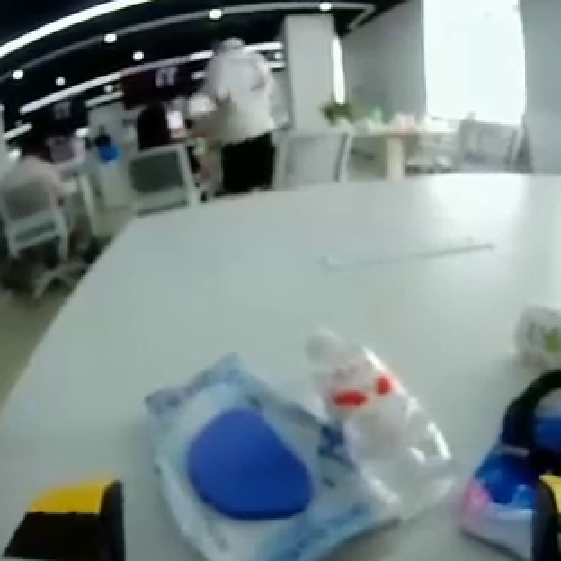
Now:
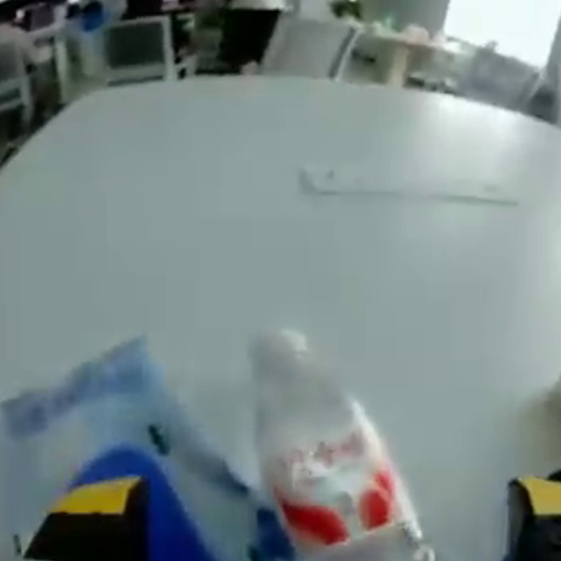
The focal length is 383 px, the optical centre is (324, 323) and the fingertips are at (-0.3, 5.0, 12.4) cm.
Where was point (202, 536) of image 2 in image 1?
[288, 446]
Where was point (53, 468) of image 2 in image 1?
[187, 427]
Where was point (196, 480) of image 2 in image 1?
[282, 419]
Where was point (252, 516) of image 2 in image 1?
[319, 431]
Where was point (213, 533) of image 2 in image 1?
[294, 444]
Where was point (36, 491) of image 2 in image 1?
[175, 440]
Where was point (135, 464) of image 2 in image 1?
[240, 418]
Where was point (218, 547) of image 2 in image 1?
[298, 450]
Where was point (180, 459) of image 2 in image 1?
[270, 409]
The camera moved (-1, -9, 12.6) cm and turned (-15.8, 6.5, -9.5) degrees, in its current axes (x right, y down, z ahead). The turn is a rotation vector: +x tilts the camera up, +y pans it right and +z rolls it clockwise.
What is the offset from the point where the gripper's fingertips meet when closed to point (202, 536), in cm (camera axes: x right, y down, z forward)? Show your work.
Same point in image 1: (288, 446)
Lens distortion: too large to triangulate
Depth by eye ≈ 14.6 cm
Right of the camera ≈ -5.5 cm
Down from the camera ≈ 9.6 cm
From the fingertips = (right, down, depth) − fingertips = (-5.5, 9.6, 14.6) − (-0.3, 5.0, 12.4) = (-5.2, 4.6, 2.2) cm
Would closing now pinch that exact spot? no
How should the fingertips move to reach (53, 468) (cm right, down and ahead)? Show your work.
Same point in image 1: (187, 427)
Lens distortion: too large to triangulate
Depth by eye ≈ 14.4 cm
Right of the camera ≈ -13.4 cm
Down from the camera ≈ 7.2 cm
From the fingertips = (right, down, depth) − fingertips = (-13.4, 7.2, 14.4) − (-0.3, 5.0, 12.4) = (-13.1, 2.2, 2.0) cm
Would closing now pinch that exact spot? no
